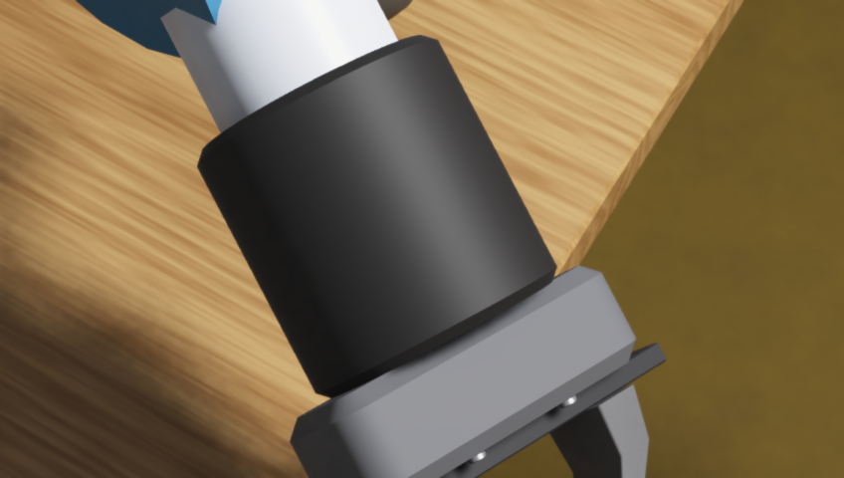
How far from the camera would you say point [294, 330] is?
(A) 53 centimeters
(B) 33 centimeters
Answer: A
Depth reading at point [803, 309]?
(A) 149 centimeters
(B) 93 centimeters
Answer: A
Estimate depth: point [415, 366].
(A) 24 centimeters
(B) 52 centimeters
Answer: B
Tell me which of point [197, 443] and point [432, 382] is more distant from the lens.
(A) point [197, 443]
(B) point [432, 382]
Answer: A
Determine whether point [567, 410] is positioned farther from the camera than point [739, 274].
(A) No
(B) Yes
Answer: A
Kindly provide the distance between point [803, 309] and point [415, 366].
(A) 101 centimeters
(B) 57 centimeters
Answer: A
